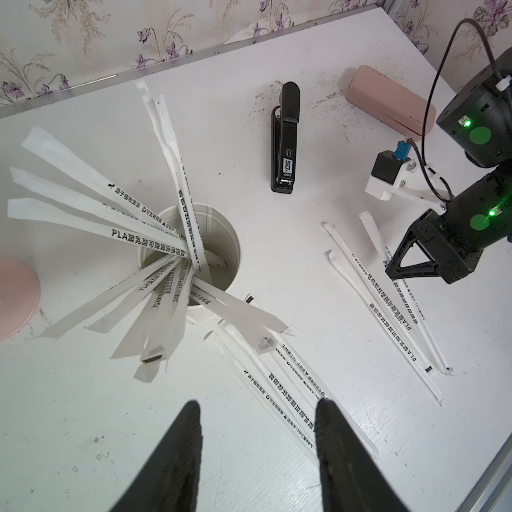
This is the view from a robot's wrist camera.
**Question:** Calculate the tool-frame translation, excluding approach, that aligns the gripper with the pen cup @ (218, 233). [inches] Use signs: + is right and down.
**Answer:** (-2.0, 1.4)

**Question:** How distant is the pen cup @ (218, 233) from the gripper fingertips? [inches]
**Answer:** 9.1

